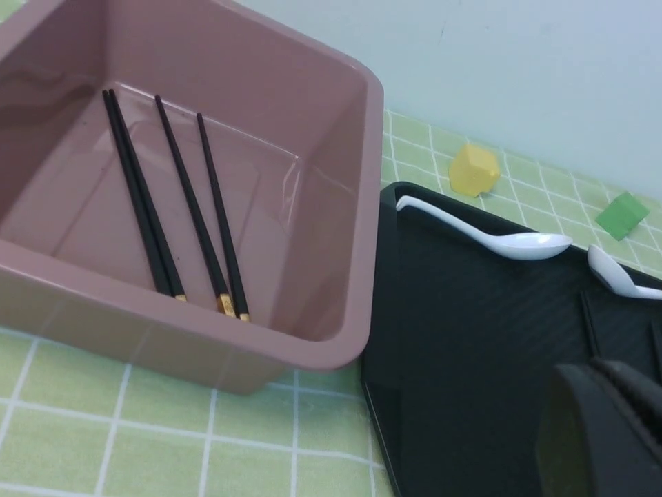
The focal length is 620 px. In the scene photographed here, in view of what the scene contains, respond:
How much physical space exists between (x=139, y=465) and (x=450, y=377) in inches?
8.44

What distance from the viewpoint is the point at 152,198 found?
1.416ft

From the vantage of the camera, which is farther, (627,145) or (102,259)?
(627,145)

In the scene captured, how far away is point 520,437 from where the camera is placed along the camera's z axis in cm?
41.6

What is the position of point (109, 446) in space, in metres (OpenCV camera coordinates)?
(-0.109, 0.097, 0.309)

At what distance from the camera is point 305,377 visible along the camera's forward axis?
384 mm

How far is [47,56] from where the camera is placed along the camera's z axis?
37.9 centimetres

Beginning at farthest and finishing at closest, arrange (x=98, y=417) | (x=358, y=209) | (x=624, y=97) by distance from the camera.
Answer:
(x=624, y=97), (x=358, y=209), (x=98, y=417)

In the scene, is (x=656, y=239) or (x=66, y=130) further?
(x=656, y=239)

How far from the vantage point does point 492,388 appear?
0.437 metres

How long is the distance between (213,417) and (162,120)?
0.822 ft

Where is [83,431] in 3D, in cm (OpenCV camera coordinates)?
(-12.1, 8.9, 30.8)

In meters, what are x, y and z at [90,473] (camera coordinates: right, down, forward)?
(-0.113, 0.106, 0.297)

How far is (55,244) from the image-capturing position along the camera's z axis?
1.226 feet

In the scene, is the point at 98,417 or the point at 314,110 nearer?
the point at 98,417

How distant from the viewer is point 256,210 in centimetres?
46.9

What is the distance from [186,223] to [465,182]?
0.964 feet

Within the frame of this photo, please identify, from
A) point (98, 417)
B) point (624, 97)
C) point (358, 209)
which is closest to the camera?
point (98, 417)

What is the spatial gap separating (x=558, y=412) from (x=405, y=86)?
58.4cm

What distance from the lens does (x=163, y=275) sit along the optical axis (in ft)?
1.266

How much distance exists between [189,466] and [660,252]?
1.985ft

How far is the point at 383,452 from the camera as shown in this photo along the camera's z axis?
354mm

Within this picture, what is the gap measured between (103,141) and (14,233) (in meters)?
0.109
